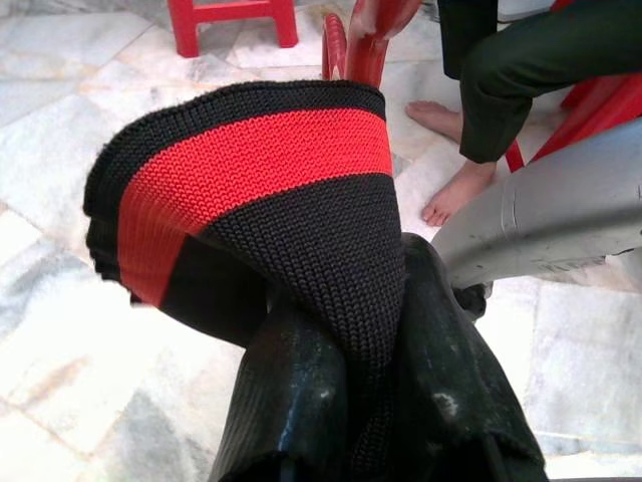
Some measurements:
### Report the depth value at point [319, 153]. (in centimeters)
I'd estimate 6.7 cm.

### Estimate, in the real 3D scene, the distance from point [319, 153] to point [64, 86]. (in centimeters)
Roughly 131.5 cm in a straight line.

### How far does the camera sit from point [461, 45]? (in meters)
Roughly 0.872 m from the viewpoint.

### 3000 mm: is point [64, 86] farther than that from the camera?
No.

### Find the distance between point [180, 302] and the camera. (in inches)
Estimated at 4.1 in.

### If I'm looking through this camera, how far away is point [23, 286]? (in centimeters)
Roughly 87.7 cm from the viewpoint.

